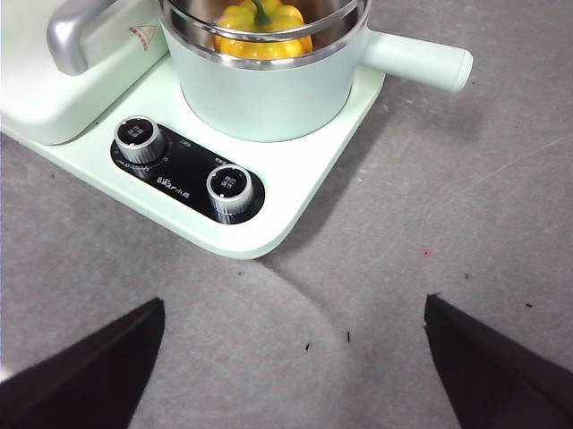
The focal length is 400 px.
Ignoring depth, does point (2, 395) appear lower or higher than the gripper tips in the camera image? lower
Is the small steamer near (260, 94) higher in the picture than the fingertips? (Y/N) Y
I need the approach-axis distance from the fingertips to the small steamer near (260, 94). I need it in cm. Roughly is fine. 19
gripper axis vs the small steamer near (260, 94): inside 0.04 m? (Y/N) N
